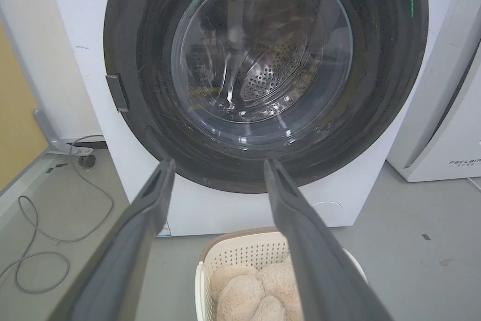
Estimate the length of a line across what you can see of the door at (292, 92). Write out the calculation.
True span ≈ 47.7 cm
Edges: (122, 92), (409, 92)
Span in the image = 409 − 122 = 287 px
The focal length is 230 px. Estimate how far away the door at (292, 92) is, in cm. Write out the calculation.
Distance from the camera = focal length × true span / span in the image = 230 × 47.7 / 287 = 38.2 cm
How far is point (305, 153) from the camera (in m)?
0.456
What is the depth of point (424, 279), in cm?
55.0
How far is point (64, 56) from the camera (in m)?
0.855
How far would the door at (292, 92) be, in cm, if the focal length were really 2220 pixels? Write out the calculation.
Distance from the camera = focal length × true span / span in the image = 2220 × 47.7 / 287 = 369.0 cm
